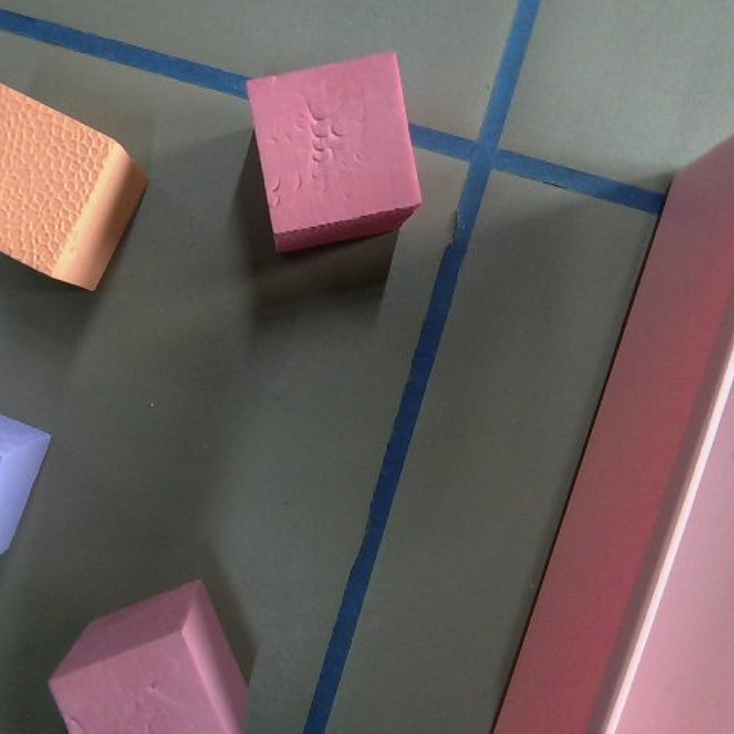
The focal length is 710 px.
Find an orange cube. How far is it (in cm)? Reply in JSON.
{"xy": [29, 182], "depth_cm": 27.7}
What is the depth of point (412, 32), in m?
0.332
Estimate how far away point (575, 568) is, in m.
0.305
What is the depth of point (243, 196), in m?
0.335
